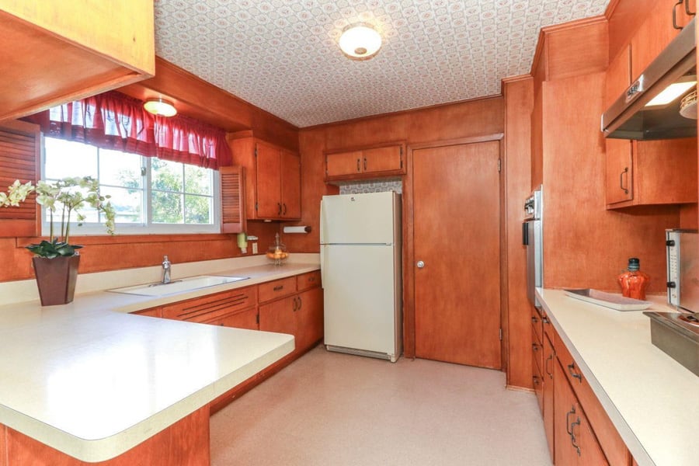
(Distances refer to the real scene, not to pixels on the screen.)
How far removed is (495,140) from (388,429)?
2385 mm

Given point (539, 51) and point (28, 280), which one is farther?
point (539, 51)

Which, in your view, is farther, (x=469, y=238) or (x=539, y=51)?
(x=469, y=238)

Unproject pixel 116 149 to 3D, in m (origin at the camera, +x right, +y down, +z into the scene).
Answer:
(-1.52, -0.54, 2.18)

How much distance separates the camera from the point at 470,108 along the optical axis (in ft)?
9.81

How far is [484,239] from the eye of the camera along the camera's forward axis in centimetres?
294

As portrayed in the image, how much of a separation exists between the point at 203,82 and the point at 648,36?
2.59 metres

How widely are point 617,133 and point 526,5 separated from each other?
2.92ft

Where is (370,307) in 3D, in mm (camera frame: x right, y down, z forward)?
(200, 693, 3131)

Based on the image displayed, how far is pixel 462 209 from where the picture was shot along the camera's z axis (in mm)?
3004

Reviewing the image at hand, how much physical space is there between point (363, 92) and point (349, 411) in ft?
8.01

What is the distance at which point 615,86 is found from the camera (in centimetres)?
158

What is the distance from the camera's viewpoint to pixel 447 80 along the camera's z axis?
102 inches

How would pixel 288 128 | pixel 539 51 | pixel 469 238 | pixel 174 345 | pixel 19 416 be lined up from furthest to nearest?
pixel 288 128 → pixel 469 238 → pixel 539 51 → pixel 174 345 → pixel 19 416

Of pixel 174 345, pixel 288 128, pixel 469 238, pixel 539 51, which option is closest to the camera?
pixel 174 345

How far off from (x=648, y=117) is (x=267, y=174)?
272 centimetres

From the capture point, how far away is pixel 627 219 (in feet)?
5.93

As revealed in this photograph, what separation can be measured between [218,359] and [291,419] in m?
1.58

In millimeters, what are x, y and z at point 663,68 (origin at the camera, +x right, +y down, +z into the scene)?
(784, -410, 836)

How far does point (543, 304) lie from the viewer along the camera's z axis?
173 centimetres

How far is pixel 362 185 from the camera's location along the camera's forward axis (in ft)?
12.1

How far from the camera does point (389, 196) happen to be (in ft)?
10.0

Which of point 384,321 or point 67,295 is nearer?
point 67,295
